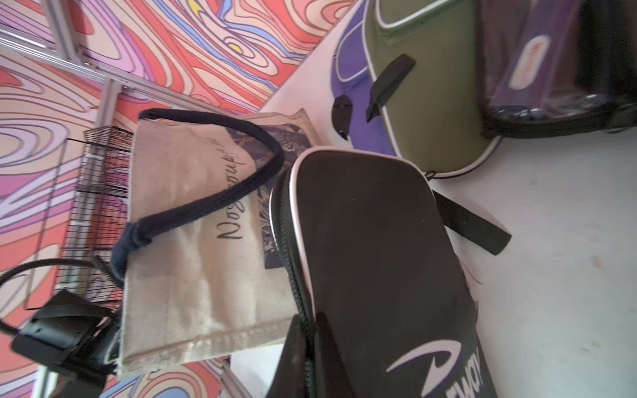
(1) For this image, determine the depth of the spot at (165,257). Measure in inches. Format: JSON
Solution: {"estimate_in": 6.0}
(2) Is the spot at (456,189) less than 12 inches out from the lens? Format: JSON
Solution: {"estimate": true}
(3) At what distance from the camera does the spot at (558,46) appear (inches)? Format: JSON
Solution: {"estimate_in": 6.0}
